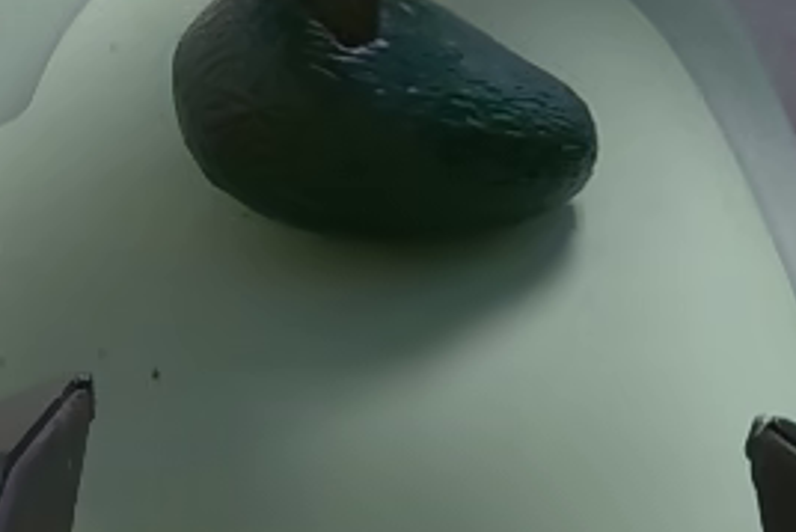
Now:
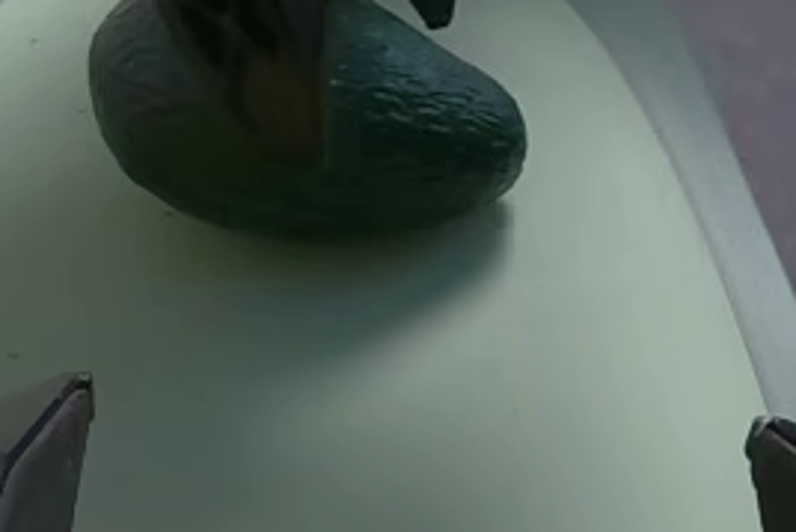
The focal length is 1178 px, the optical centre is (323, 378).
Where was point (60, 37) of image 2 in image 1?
[140, 43]
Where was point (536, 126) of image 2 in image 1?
[606, 130]
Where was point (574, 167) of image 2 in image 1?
[643, 169]
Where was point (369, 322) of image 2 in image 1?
[442, 321]
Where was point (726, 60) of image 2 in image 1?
[788, 53]
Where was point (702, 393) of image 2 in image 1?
[770, 392]
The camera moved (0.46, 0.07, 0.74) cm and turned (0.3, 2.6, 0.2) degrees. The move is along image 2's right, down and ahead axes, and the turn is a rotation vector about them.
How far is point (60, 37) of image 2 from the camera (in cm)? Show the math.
In image 1: (140, 43)
Lens distortion: small
With the camera's turn undone = (140, 43) rotated by (-0.3, -2.6, -0.2) degrees = (84, 48)
Disparity in x = 84 - 60 = 24 px
Pixels from centre = 84 - 323 = -239 px
Depth = (focal length * move right - pixels from centre * move ahead) / disparity = (1178 * 0.46 - (-239) * 0.74) / 24 = (541.88 - (-176.86)) / 24 = 718.74 / 24 = 29.9 cm
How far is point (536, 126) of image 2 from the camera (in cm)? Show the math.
In image 1: (606, 130)
Lens distortion: small
With the camera's turn undone = (606, 130) rotated by (-0.3, -2.6, -0.2) degrees = (549, 138)
Disparity in x = 549 - 536 = 13 px
Pixels from centre = 549 - 323 = 226 px
Depth = (focal length * move right - pixels from centre * move ahead) / disparity = (1178 * 0.46 - 226 * 0.74) / 13 = (541.88 - 167.24) / 13 = 374.64 / 13 = 28.8 cm
